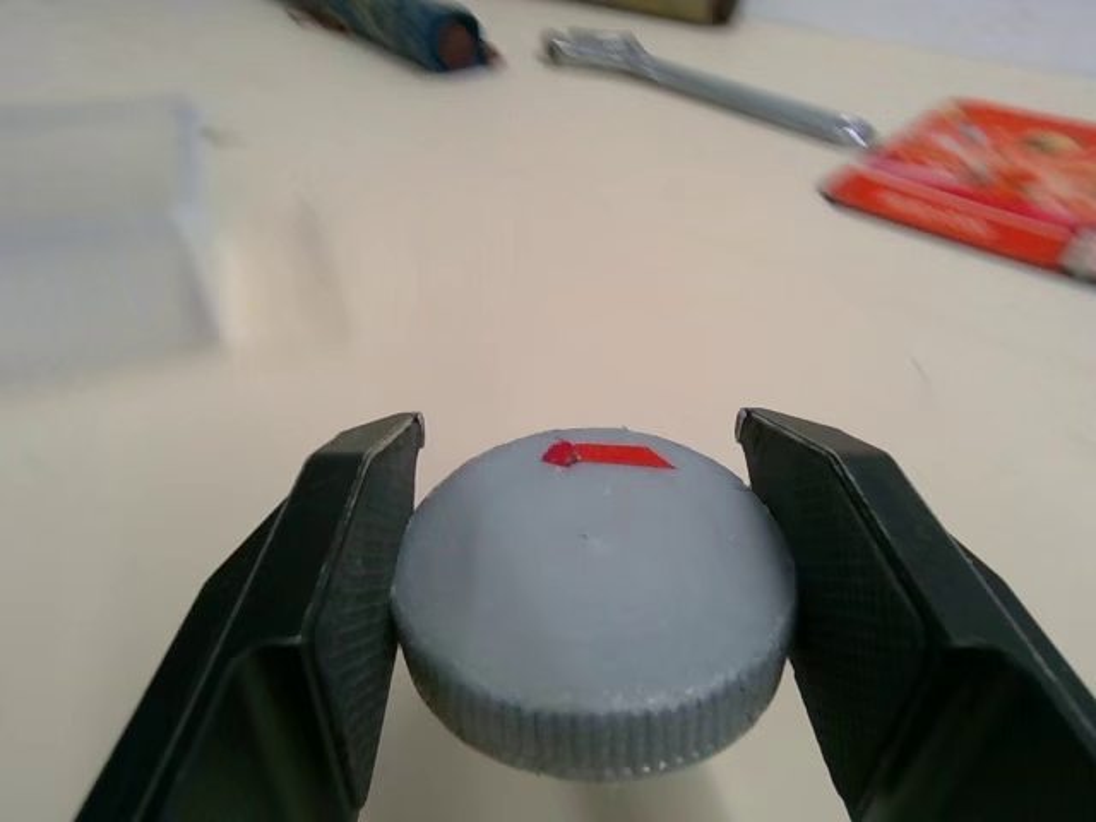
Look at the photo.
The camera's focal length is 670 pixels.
gripper aperture needed for the grey lid at (596, 600)? Round it.
4 cm
